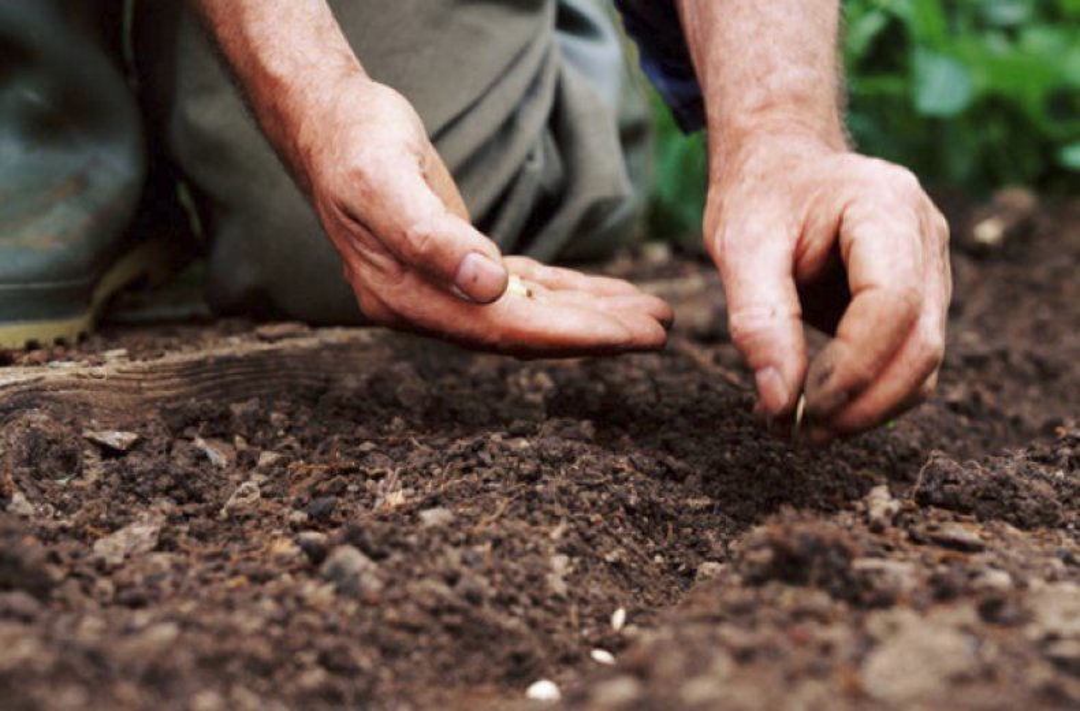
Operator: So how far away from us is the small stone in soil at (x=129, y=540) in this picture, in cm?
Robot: 72.2 cm.
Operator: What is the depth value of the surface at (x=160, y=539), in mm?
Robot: 731 mm.
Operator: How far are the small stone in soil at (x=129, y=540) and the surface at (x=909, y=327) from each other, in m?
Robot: 0.335 m.
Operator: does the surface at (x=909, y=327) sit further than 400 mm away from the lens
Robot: Yes.
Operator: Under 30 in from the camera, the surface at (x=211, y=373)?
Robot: No.
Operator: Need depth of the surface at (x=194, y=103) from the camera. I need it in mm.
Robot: 1002 mm.
